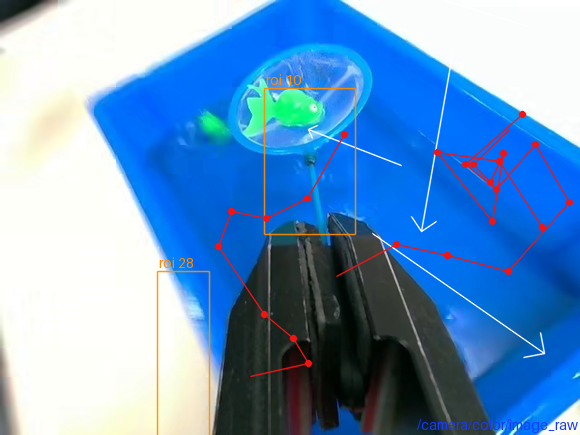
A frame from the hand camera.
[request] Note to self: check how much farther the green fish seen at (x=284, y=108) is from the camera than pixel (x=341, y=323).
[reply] 4.9 in.
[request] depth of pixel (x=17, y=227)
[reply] 11.4 in.
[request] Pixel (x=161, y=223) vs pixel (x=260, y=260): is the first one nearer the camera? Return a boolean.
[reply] False
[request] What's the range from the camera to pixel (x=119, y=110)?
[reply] 9.8 in.
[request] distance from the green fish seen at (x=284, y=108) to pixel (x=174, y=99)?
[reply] 5.0 in.
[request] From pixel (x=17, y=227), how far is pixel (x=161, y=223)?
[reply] 7.4 in.
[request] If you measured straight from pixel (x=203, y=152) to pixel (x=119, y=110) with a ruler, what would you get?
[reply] 2.6 in.
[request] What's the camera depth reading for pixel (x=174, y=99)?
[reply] 10.7 in.
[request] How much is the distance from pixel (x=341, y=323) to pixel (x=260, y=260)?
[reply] 0.8 in.
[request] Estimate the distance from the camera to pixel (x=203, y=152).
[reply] 10.7 in.
